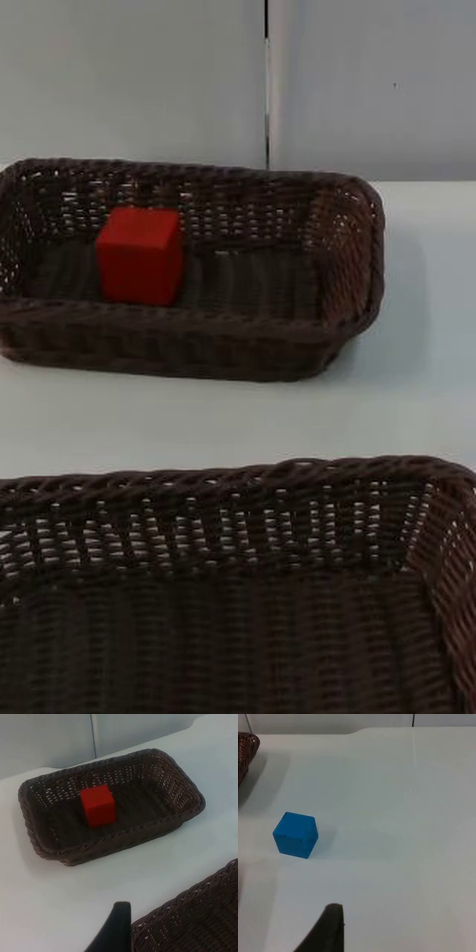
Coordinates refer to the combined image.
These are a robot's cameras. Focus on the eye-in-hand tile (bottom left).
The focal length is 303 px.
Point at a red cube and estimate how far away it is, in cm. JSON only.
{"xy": [98, 806], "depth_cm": 50.7}
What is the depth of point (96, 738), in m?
0.698
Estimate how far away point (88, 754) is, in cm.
71.8
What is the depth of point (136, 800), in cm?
59.0
